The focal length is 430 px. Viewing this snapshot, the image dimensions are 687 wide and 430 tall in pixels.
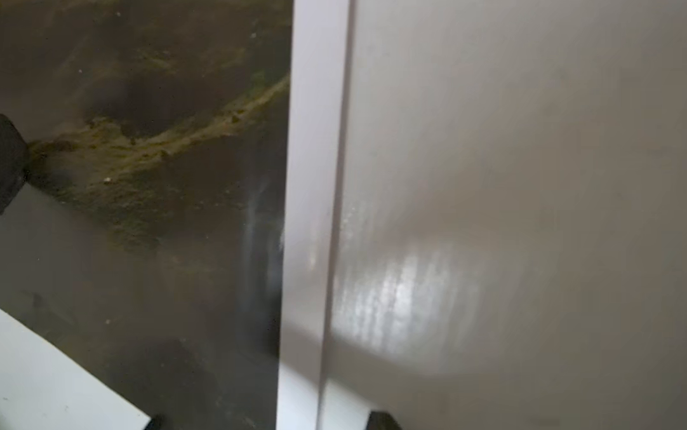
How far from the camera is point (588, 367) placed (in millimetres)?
80

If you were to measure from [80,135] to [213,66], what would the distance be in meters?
0.06

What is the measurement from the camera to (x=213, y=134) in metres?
0.10

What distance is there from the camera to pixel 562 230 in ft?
0.25

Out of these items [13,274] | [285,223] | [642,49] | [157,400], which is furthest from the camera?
[13,274]

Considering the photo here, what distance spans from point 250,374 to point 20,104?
0.12m

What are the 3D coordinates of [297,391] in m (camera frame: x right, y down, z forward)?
(-0.013, 0.042, 0.110)

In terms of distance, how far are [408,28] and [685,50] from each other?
3.7cm

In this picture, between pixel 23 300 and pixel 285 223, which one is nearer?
pixel 285 223

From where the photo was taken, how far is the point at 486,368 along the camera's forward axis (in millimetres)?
87

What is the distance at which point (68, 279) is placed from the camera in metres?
0.15

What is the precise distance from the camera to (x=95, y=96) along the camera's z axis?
0.382 feet

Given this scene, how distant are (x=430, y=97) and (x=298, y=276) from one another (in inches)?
1.87

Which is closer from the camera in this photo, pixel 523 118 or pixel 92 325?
pixel 523 118

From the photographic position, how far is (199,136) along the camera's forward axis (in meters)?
0.10

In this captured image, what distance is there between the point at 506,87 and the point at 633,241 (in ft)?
0.09

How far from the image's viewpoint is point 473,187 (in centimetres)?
7.9

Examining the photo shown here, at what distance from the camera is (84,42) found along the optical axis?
0.11 metres

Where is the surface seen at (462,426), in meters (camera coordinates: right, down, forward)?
(0.023, 0.039, 0.093)

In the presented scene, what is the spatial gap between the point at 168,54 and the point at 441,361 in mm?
91

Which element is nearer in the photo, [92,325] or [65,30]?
[65,30]

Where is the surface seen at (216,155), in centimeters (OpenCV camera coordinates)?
(-3.2, -1.4, 10.2)

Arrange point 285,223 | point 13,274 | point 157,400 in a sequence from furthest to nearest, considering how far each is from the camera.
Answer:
point 13,274, point 157,400, point 285,223
